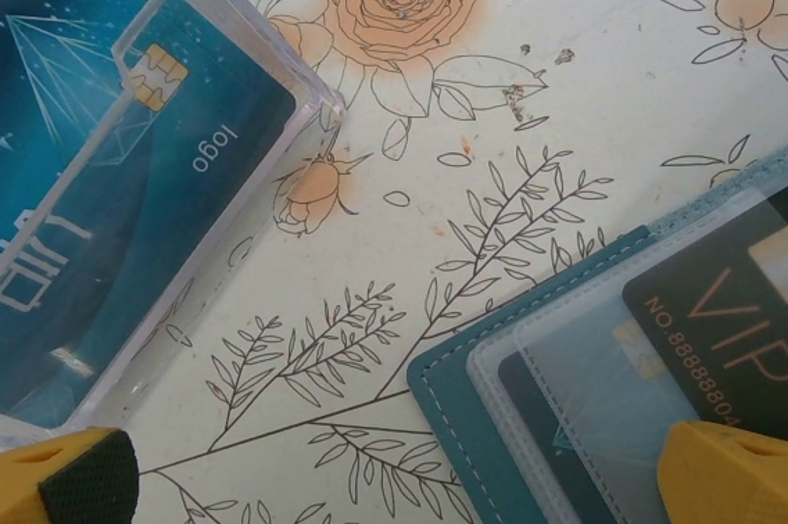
the card at 734,311 from gripper fingertips (cm) = 6
